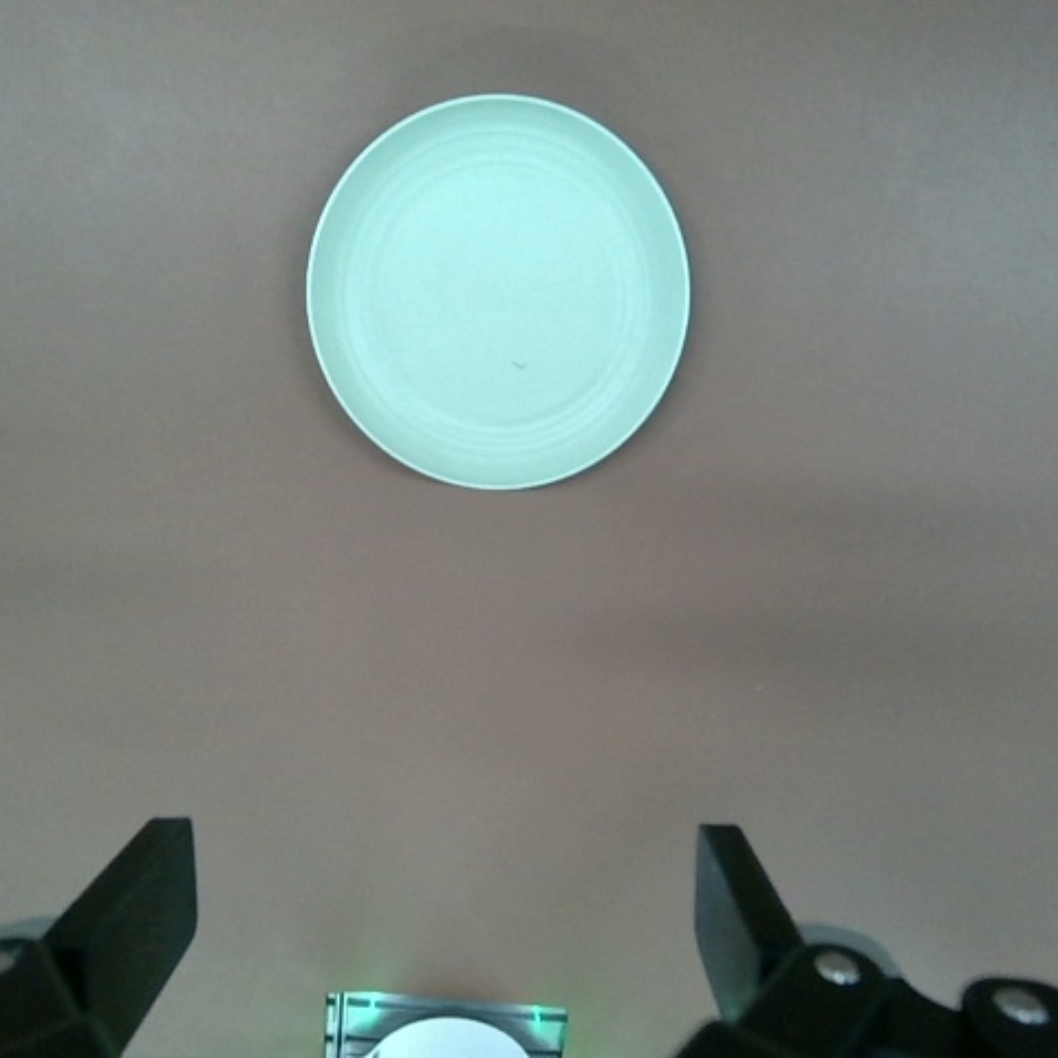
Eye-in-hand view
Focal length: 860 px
From this photo, how wide is the mint green plate? Report lengths in cm. No need to be exact.
=> 23 centimetres
